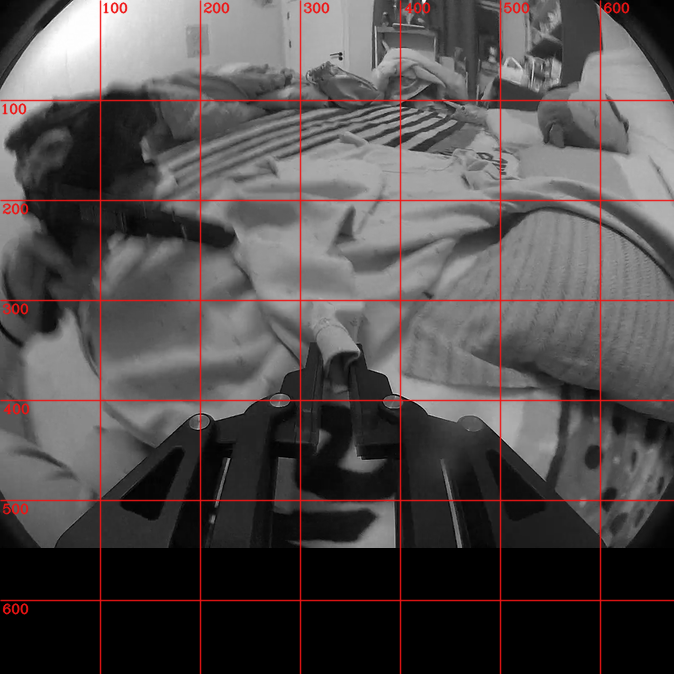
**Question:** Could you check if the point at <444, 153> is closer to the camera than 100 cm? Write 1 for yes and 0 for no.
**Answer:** 1

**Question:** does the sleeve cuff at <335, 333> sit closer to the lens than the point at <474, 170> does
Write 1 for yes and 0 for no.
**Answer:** 1

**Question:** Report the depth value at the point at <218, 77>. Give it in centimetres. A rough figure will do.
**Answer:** Maybe 63 cm.

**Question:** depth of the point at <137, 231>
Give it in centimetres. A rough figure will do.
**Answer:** About 11 cm.

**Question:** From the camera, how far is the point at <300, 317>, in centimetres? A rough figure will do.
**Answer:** The point at <300, 317> sits about 14 cm away.

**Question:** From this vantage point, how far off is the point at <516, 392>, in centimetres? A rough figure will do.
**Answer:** Roughly 12 cm.

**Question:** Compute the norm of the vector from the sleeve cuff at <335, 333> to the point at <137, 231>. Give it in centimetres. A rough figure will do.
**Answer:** Approximately 12 cm.

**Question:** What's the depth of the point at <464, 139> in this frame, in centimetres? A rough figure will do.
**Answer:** Looks like 58 cm.

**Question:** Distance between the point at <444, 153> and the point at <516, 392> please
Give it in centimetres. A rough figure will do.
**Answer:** 50 cm or so.

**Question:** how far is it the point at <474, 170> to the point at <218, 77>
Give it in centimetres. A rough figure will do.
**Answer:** roughly 89 cm

